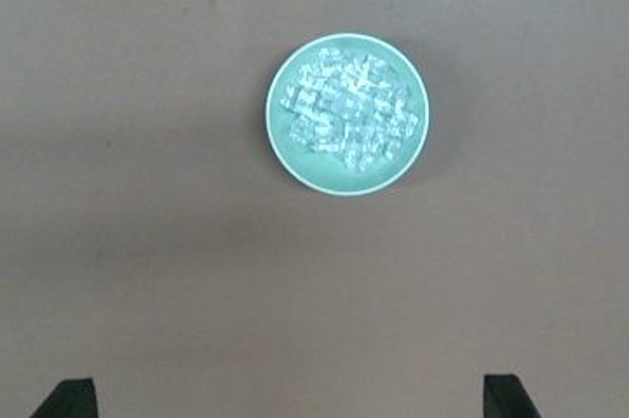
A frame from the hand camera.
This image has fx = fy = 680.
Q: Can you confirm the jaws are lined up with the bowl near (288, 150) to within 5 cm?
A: Yes.
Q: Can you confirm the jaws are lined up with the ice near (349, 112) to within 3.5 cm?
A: No.
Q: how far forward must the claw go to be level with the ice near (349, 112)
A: 429 mm.
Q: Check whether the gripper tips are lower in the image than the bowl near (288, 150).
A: Yes.
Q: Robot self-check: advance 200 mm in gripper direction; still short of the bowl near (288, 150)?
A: Yes.
